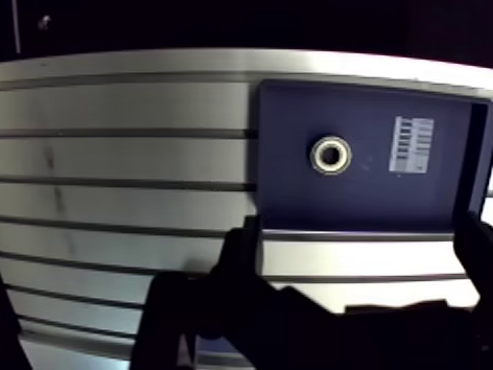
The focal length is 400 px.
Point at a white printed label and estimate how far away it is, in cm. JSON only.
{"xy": [413, 132], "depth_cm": 34.1}
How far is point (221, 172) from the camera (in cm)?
35.8
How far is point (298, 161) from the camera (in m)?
0.348
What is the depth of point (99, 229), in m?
0.380
